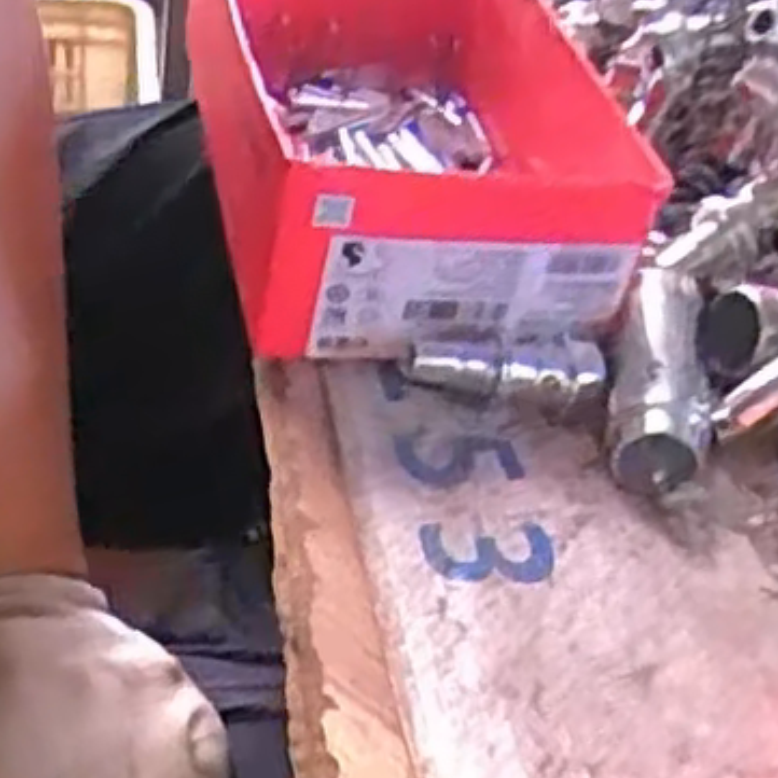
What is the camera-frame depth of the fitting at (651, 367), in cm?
35.5
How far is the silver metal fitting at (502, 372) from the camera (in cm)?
35.1
